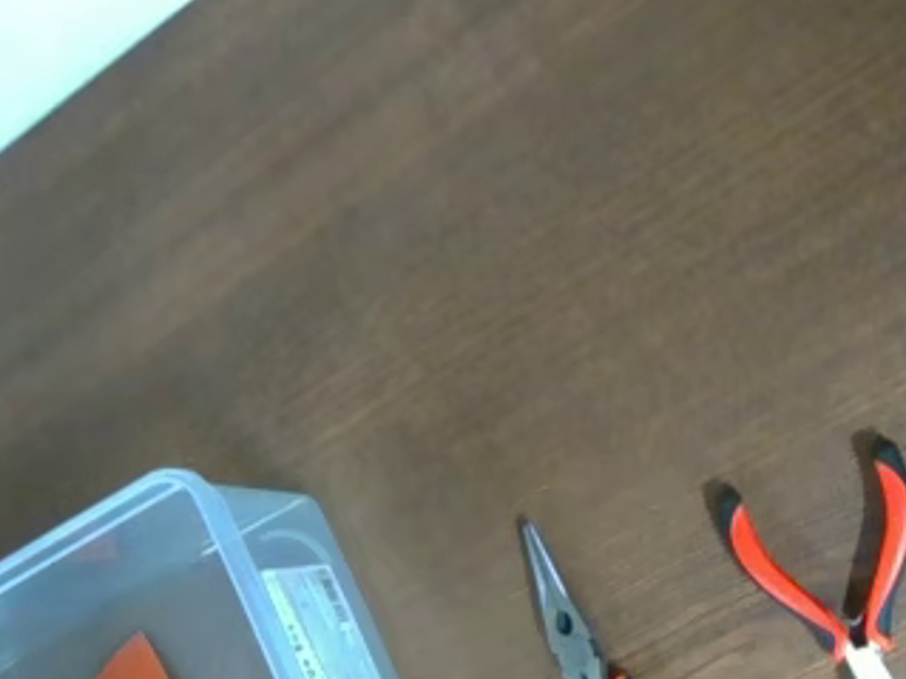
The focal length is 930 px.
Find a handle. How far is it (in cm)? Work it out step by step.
Position in the image: (771, 578)
Edges: (716, 502), (842, 659)
Apparent size = sqrt((842 - 716)^2 + (659 - 502)^2) = 201 px
Actual size: about 8.2 cm
Distance from the camera = focal length * actual size / apparent size = 930 * 8.2 / 201 = 37.9 cm
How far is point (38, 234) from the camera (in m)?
0.499
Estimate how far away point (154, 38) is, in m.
0.487
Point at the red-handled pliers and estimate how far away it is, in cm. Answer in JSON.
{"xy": [853, 634], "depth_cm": 37.2}
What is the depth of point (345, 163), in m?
0.453
